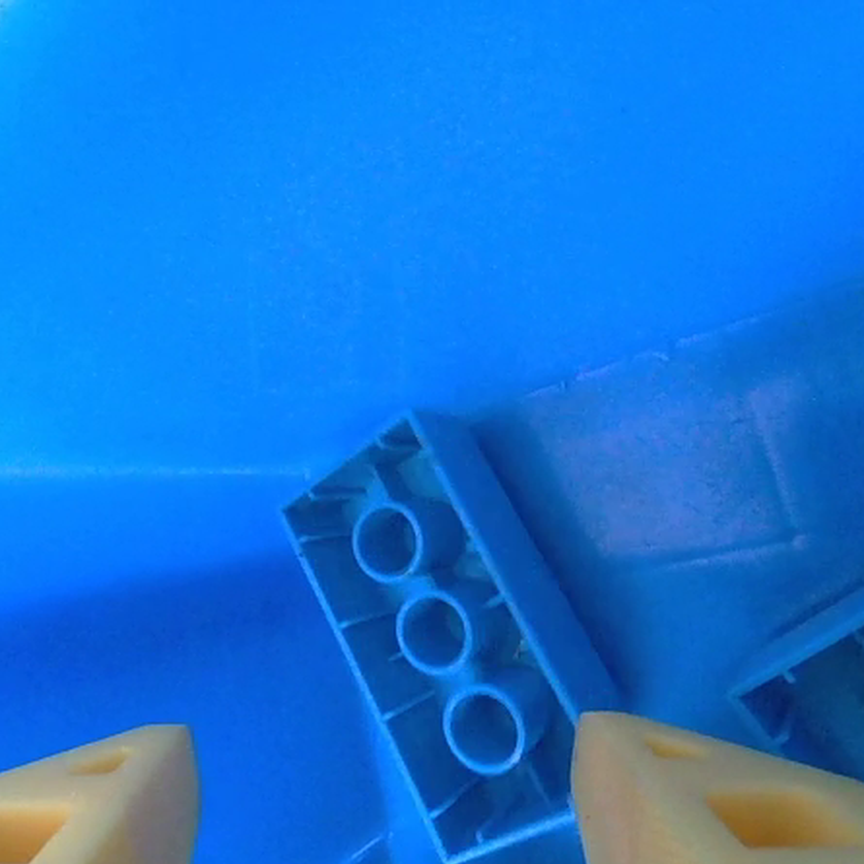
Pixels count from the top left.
From the end effector fingertips to the light blue brick at (441,651) it is 39 millimetres.
